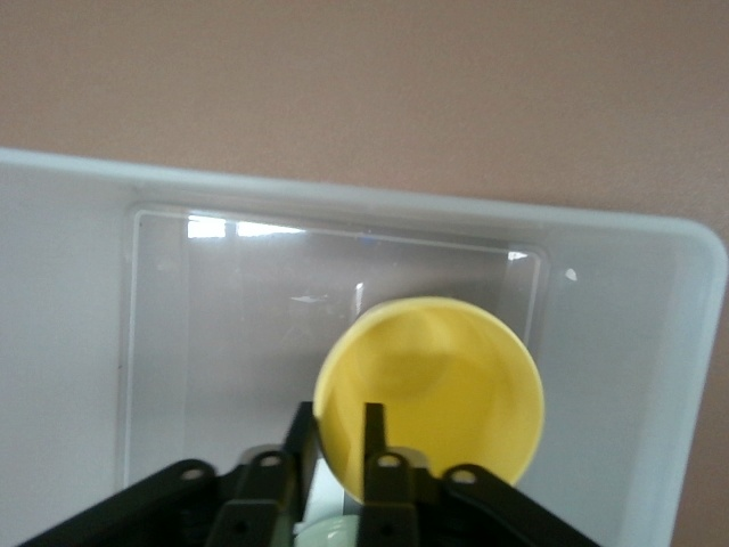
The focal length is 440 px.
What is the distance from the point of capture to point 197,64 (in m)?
0.223

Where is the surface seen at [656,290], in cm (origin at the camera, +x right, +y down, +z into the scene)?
(15.0, 0.6, 22.8)

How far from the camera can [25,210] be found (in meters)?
0.226

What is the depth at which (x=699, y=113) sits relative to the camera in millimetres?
218

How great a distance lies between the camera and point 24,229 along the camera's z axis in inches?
8.91

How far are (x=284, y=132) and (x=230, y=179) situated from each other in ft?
0.360

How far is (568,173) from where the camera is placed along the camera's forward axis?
0.223m

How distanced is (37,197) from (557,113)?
0.269 meters

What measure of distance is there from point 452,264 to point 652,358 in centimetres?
11.8

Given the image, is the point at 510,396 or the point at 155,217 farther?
the point at 155,217

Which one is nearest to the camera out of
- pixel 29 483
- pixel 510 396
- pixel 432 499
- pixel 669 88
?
pixel 432 499

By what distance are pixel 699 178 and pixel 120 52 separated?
0.990 ft

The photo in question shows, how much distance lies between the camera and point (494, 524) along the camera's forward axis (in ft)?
0.309

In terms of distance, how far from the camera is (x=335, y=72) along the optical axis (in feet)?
0.726

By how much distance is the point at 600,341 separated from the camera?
0.762 feet

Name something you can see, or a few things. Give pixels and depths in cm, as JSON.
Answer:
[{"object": "cup", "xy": [440, 388], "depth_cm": 21.1}]

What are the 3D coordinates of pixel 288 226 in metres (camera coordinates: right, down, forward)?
(-0.041, -0.027, 0.230)

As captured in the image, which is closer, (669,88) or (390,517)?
(390,517)
